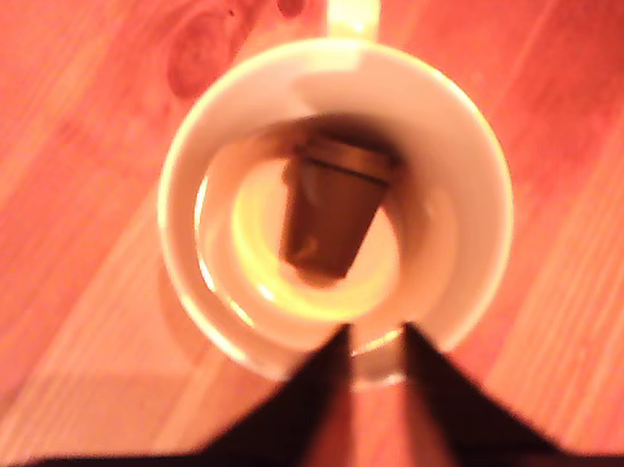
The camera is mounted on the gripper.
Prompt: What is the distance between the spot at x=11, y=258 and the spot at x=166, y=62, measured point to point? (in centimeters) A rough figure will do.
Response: My estimate is 9 centimetres.

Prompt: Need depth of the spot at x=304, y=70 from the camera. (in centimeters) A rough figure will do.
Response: Maybe 14 centimetres.

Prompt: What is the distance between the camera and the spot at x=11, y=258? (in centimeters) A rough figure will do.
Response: The spot at x=11, y=258 sits about 21 centimetres away.

